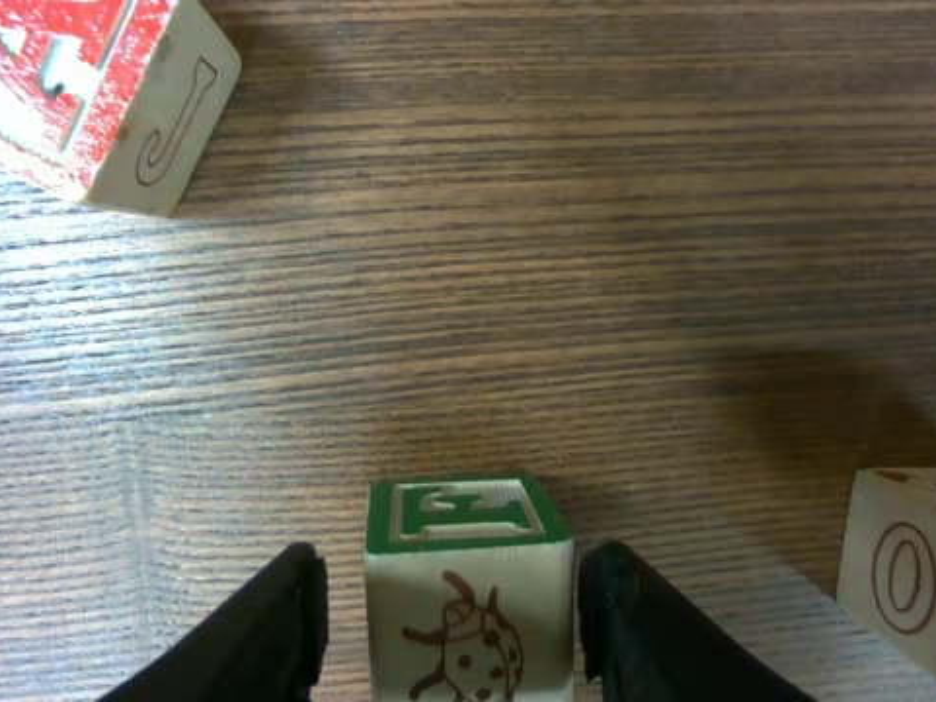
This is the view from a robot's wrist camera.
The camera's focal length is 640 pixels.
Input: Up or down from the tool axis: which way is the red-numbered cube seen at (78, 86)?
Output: Up
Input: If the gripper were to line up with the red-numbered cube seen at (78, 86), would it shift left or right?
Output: Left
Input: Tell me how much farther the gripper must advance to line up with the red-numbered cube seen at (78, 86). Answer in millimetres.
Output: About 10 mm
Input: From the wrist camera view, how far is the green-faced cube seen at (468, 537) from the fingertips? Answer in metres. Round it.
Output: About 0.01 m
